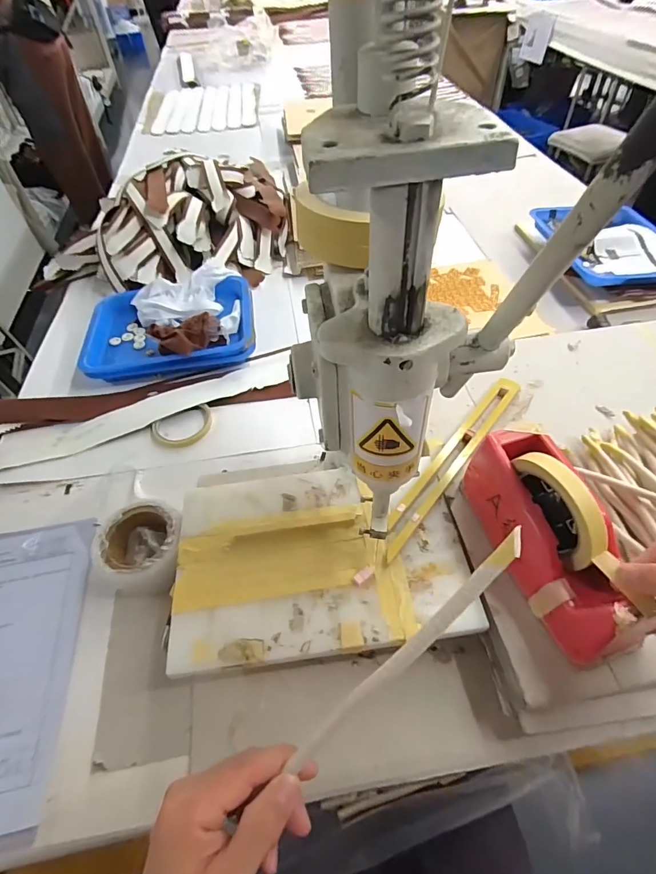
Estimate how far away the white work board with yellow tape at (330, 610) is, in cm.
45.4
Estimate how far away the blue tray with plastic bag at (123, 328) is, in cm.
76.1
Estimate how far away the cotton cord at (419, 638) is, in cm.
23.8
